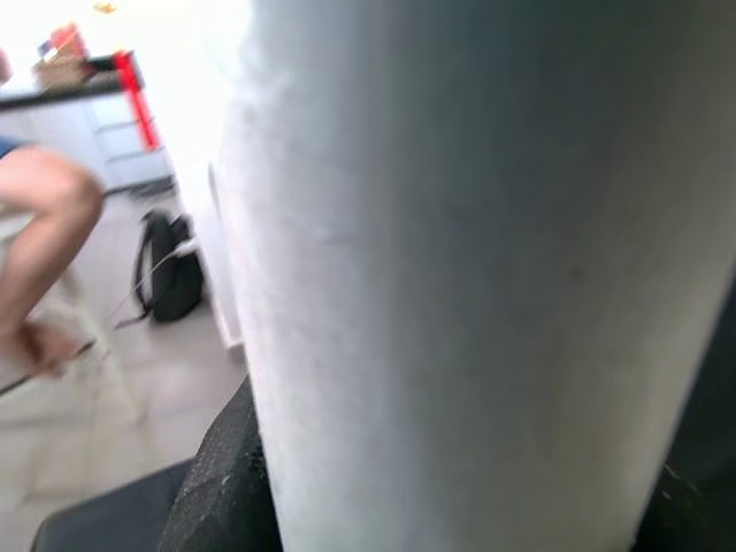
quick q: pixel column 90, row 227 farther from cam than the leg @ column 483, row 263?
yes
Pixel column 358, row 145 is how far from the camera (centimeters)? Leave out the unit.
4.5
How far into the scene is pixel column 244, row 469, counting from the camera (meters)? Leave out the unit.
0.064
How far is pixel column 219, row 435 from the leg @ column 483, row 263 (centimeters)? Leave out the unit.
4.6
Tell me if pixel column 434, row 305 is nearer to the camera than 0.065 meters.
yes
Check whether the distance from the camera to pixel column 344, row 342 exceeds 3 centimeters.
yes
